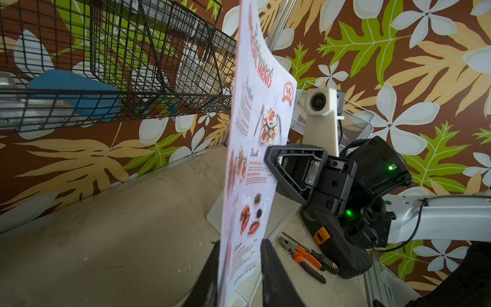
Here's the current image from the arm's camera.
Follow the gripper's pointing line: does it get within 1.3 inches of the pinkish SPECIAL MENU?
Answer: no
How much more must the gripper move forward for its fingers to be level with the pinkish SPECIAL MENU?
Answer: It's 3.3 inches.
